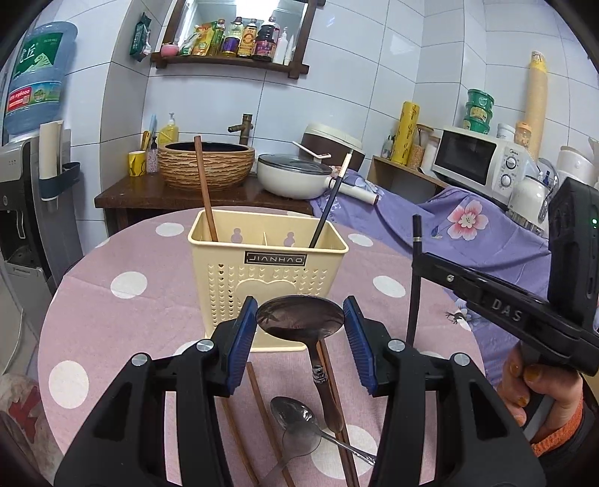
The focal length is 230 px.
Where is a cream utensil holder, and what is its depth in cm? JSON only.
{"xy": [267, 278], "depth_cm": 20.4}
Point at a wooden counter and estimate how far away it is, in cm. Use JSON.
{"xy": [150, 195], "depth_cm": 63.2}
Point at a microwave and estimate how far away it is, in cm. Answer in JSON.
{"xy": [482, 161], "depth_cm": 66.9}
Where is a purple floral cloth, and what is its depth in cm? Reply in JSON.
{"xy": [468, 232], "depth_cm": 63.2}
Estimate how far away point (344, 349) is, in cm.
28.6
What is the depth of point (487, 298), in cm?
9.4
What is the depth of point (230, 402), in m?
0.193
